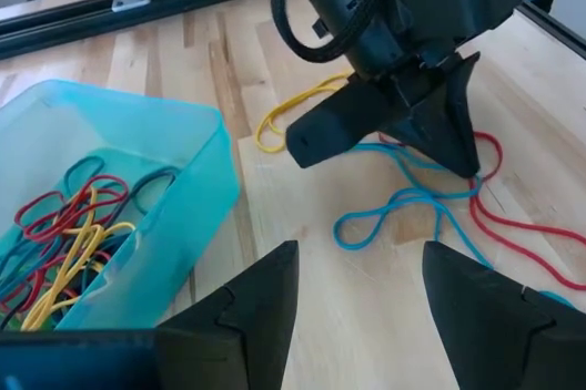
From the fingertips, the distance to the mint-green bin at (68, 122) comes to 32 cm.
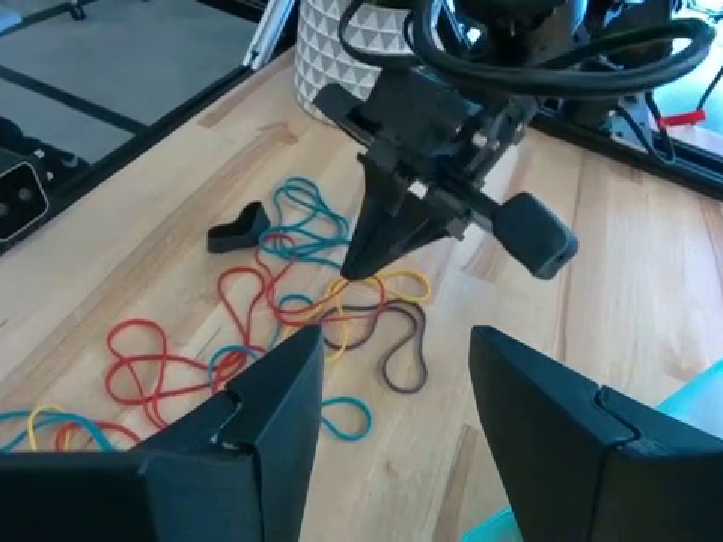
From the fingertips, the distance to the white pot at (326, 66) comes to 41 cm.
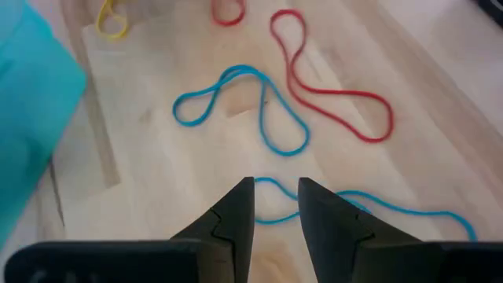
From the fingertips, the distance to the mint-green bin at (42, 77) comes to 17 cm.
